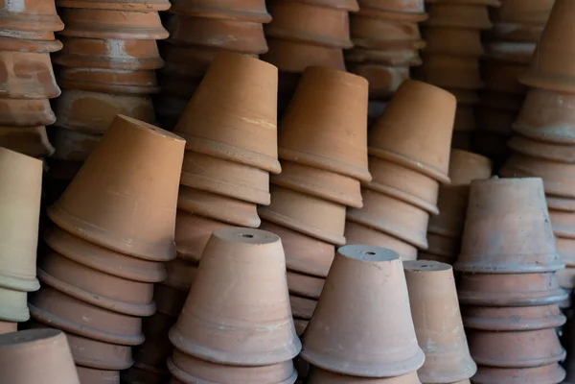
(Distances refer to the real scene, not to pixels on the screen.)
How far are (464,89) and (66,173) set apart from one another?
4.72ft

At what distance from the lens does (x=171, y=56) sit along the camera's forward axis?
2.58 metres

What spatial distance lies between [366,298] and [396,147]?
0.67 metres

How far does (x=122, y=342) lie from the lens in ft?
6.93

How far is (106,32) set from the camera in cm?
231

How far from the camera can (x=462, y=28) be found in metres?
3.11

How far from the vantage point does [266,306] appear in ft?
6.44

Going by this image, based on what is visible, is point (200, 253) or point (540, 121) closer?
point (200, 253)

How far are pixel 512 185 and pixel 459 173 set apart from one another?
0.23 metres

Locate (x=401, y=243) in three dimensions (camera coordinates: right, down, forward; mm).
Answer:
(318, 143, 2521)

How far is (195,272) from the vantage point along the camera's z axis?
2207 millimetres

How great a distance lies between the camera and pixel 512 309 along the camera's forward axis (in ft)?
8.35

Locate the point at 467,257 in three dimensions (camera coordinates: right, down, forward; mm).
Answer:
(520, 190, 2605)

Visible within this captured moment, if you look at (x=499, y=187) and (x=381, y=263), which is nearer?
(x=381, y=263)

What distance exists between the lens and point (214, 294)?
6.41ft

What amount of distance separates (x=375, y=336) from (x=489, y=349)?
68 cm

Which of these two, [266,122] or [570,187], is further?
[570,187]

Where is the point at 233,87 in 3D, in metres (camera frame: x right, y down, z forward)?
(-0.14, -0.26, 2.25)

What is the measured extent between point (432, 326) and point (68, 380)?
0.96m

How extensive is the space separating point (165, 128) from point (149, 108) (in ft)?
0.42

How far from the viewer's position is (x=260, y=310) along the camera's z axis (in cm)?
195
